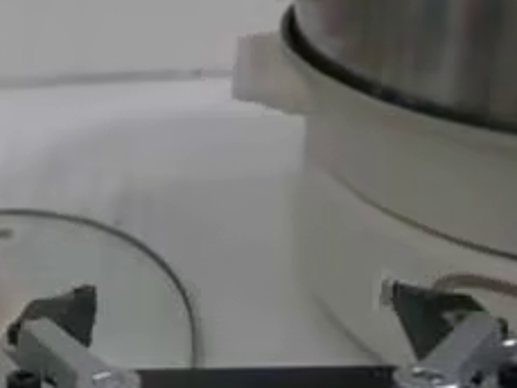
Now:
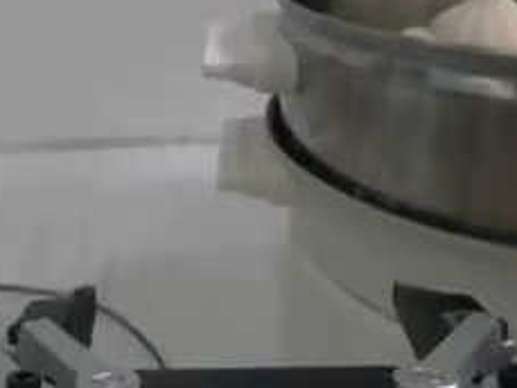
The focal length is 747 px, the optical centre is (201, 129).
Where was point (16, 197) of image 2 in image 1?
[29, 128]
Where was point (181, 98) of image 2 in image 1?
[194, 30]
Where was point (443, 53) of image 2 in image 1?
out of view
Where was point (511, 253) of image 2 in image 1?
out of view
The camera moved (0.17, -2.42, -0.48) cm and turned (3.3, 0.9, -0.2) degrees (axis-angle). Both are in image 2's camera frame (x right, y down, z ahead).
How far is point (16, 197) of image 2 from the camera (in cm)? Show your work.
Match in image 1: (29, 128)
Lens distortion: small
Without the rotation = (29, 128) rotated by (-3.3, -0.9, 0.2) degrees = (16, 171)
Parallax in y = 171 − 197 = -26 px
Pixels from centre = 171 − 129 = 42 px
Depth = (focal length × move down − pixels from centre × move ahead) ÷ parallax = (747 × (-2.42) − 42 × (-0.48)) ÷ (-26) = (-1807.74 − (-20.16)) ÷ (-26) = -1787.58 ÷ (-26) = 68.8 cm
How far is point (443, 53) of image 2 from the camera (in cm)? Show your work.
Match in image 1: out of view, so can't triangulate
Estimated depth ≈ 27.5 cm
